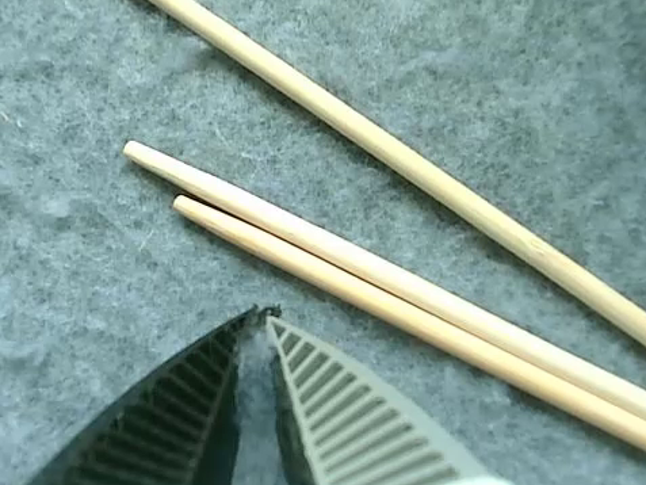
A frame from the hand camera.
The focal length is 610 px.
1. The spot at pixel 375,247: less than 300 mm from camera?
Yes.
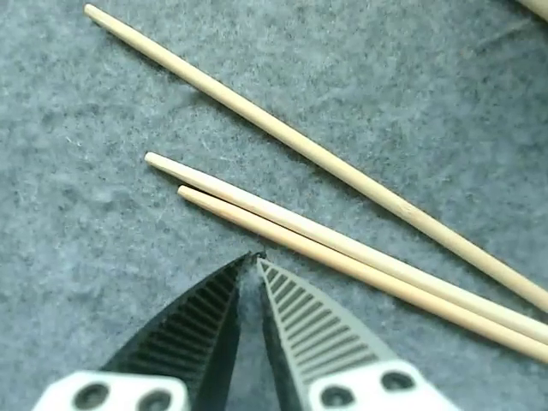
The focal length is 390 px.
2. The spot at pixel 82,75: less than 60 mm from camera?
No.
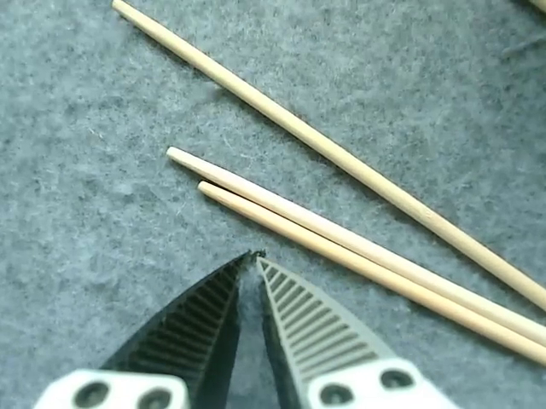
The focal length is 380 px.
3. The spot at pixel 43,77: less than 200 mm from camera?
Yes.
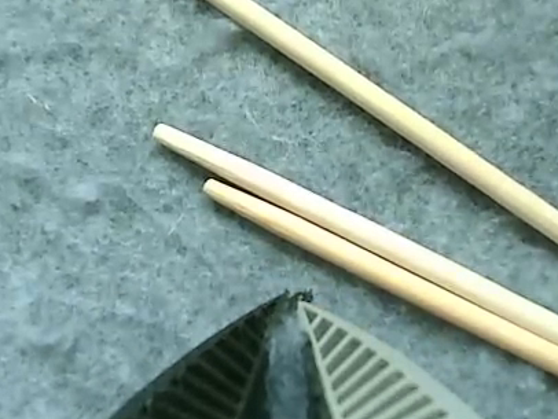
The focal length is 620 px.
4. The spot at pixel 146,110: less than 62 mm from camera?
No.
